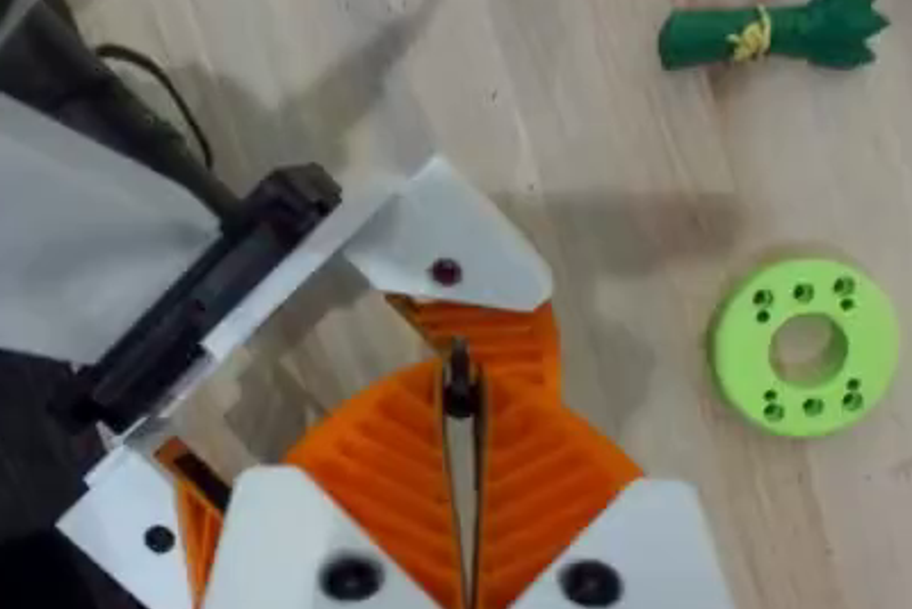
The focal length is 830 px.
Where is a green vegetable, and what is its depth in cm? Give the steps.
Pixel: (774, 28)
Edges: (660, 53), (889, 23)
Span in pixels = sqrt((889 - 660)^2 + (53 - 23)^2) = 231 px
True span: about 10.0 cm
Distance from the camera = focal length * true span / span in pixels = 830 * 10.0 / 231 = 35.9 cm
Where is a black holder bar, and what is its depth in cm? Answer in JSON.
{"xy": [206, 304], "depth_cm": 23.8}
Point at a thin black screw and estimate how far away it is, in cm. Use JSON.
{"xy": [459, 372], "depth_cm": 18.4}
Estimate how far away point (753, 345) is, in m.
0.414
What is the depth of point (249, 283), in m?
0.236
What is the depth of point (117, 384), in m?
0.250
